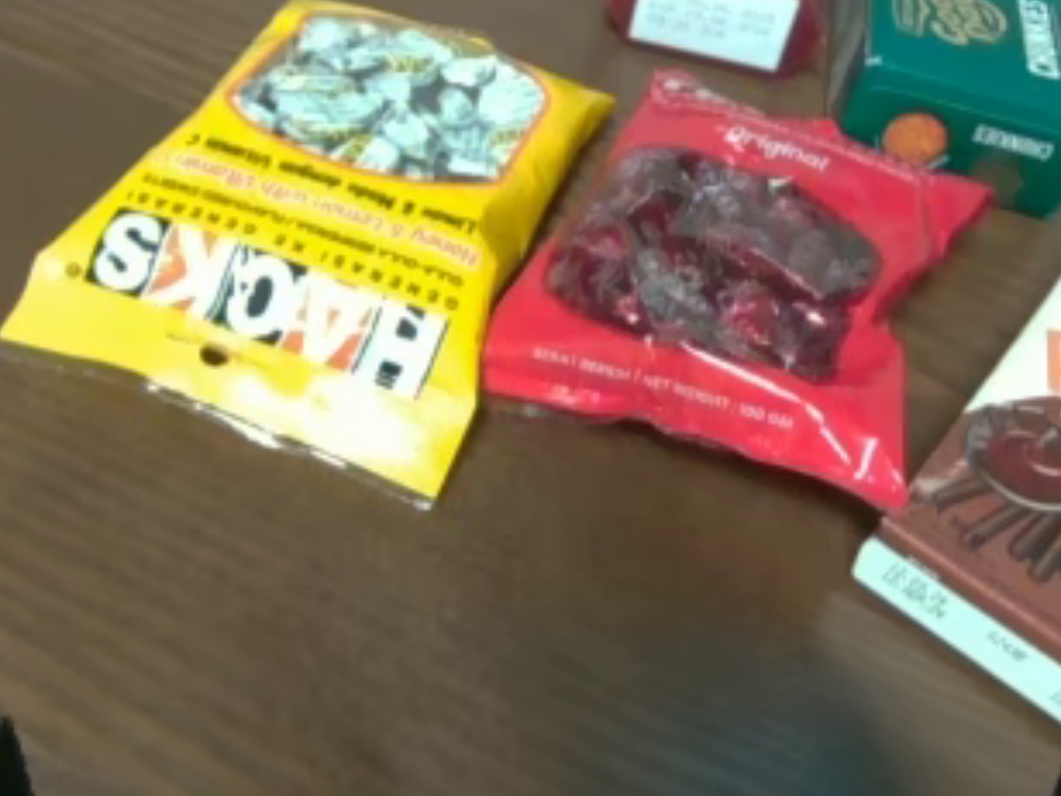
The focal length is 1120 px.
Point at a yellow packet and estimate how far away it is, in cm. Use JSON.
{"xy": [291, 260], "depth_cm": 27.3}
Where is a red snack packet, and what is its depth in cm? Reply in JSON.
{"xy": [687, 318], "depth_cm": 27.4}
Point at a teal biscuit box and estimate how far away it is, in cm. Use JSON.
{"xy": [962, 67], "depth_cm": 34.9}
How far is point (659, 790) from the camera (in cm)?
22.5
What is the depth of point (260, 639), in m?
0.232
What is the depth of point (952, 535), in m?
0.247
